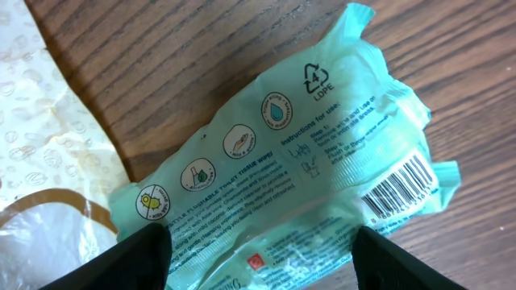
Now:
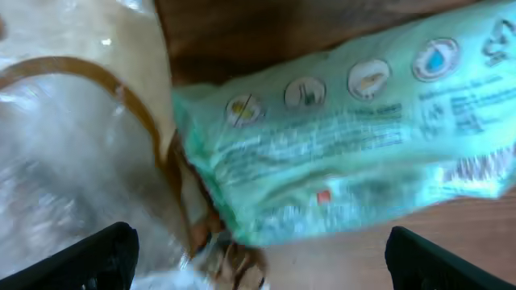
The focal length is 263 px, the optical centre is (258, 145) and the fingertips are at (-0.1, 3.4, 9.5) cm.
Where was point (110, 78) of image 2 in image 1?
[79, 199]
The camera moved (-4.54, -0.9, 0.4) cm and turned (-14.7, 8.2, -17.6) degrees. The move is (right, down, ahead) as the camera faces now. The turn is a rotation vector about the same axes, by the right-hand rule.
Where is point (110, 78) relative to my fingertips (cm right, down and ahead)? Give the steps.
In image 1: (79, 199)
Lens distortion: small
Without the rotation = (79, 199) rotated by (14.7, -8.2, 17.6) degrees = (18, 64)
Shift in x = 18 - 110 = -92 px
Pixels from centre = 18 - 258 = -240 px
Depth = (focal length * move right - pixels from centre * move ahead) / shift = (263 * (-4.54) - (-240) * 0.4) / (-92) = (-1194.02 - (-96)) / (-92) = -1098.02 / (-92) = 11.9 cm
Right of the camera: about -6.9 cm
Down from the camera: about -3.0 cm
From the fingertips = (right, down, depth) - fingertips = (-6.9, -3.0, 11.9) - (-0.1, 3.4, 9.5) = (-6.8, -6.4, 2.4) cm
Between the fingers? no
